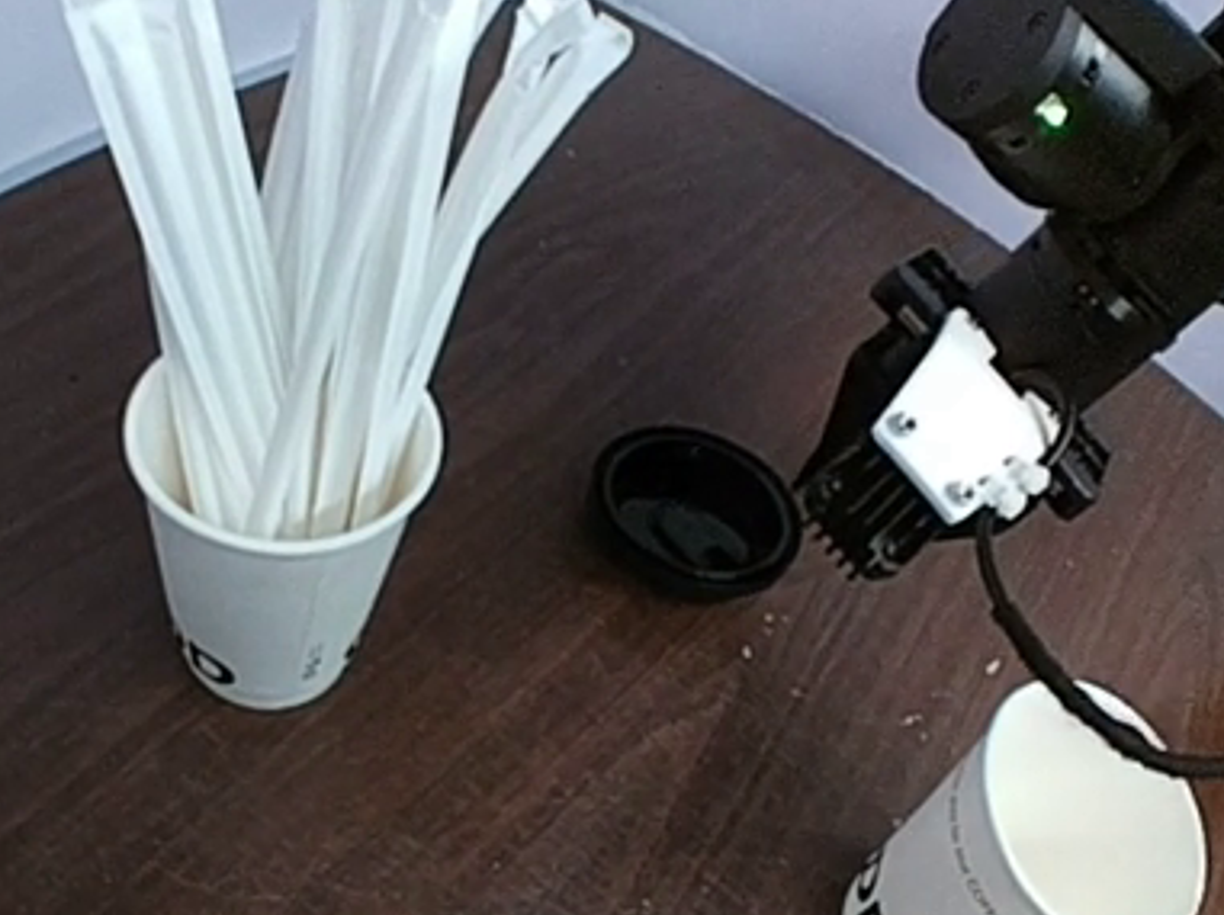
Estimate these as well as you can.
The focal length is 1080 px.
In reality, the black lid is 8.7 cm wide.
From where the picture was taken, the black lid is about 45.3 cm away.
